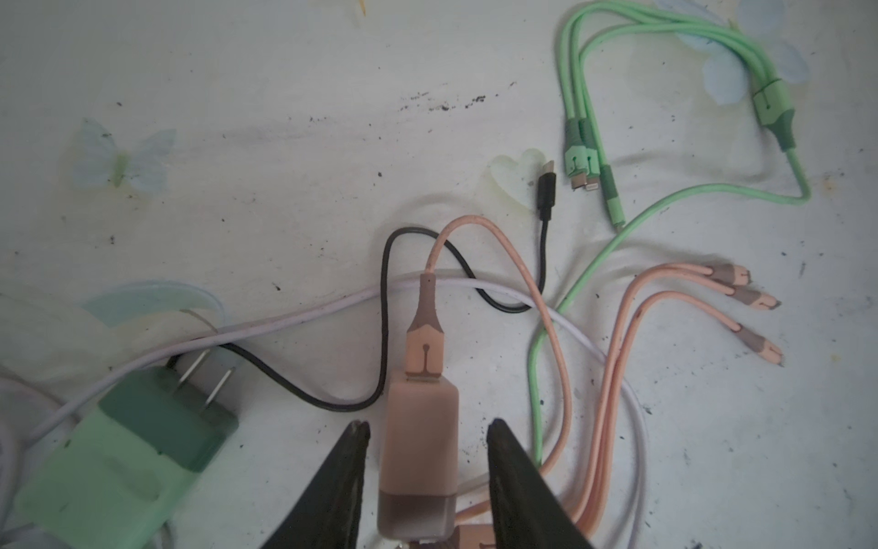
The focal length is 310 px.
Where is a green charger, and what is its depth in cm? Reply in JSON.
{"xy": [128, 452], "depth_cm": 10.4}
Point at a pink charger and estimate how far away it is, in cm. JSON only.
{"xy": [421, 442], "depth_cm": 10.4}
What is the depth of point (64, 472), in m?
0.100
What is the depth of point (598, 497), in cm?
14.9
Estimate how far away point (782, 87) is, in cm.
18.6
